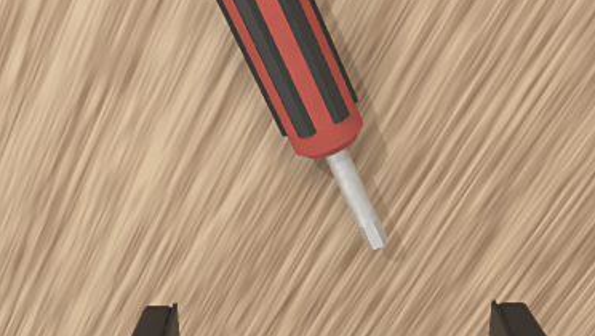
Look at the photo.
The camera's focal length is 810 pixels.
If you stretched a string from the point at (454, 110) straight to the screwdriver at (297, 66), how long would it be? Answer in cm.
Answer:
Somewhere around 6.3 centimetres.
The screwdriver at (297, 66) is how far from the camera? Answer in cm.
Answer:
23.8 centimetres.
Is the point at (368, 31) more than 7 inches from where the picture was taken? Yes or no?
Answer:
Yes.
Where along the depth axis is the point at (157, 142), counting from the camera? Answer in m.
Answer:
About 0.274 metres from the camera.
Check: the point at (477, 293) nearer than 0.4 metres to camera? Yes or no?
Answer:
Yes.
